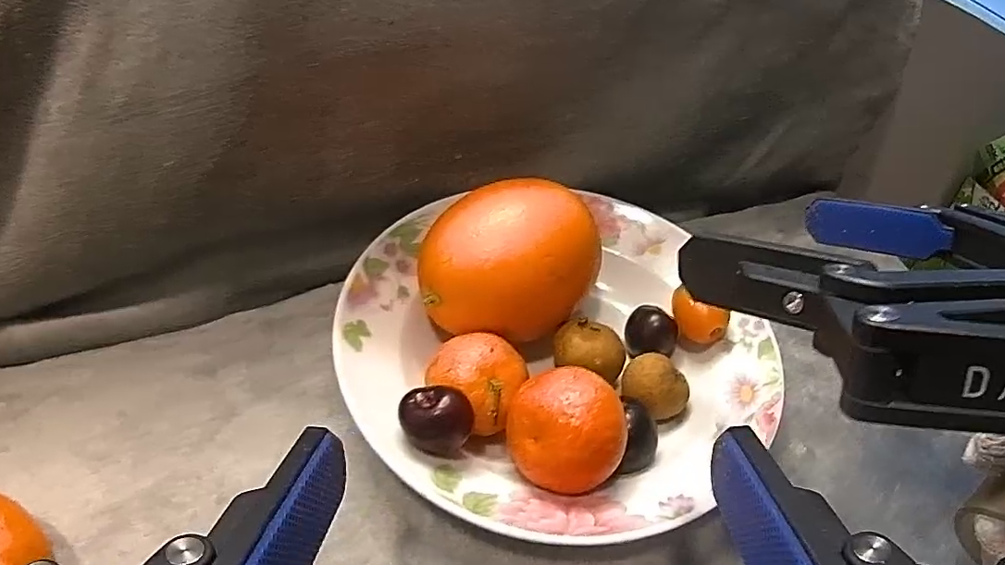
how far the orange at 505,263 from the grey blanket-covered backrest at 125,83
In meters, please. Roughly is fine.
about 0.15 m

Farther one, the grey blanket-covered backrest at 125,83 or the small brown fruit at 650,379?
the small brown fruit

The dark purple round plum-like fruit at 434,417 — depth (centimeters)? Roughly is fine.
about 17 cm

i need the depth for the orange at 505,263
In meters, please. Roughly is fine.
about 0.20 m

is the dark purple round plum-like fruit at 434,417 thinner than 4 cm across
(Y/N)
Y

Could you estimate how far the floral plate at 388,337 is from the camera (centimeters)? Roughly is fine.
about 22 cm

